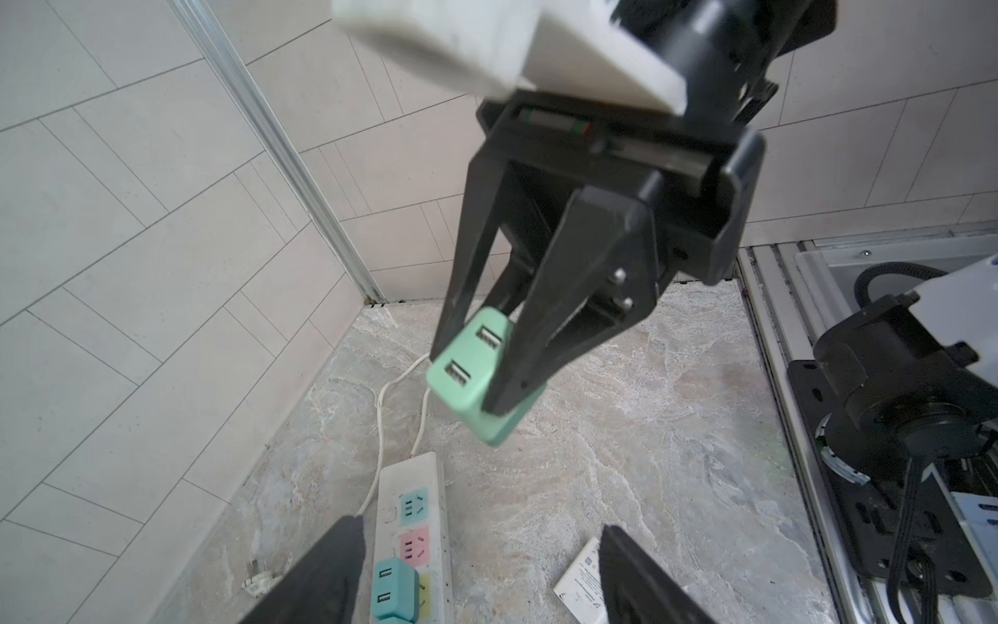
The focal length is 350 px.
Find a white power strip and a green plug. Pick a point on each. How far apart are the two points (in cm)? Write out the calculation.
White power strip: at (410, 534), depth ≈ 37.9 cm
Green plug: at (459, 378), depth ≈ 14.6 cm
Difference across the image ≈ 20.3 cm
Depth difference = 37.9 − 14.6 = 23.3 cm
Distance = √(difference across the image² + depth difference²) = √(20.3² + 23.3²) = 30.9 cm
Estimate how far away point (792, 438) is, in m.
0.353
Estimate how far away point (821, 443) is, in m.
0.331
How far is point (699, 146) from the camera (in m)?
0.099
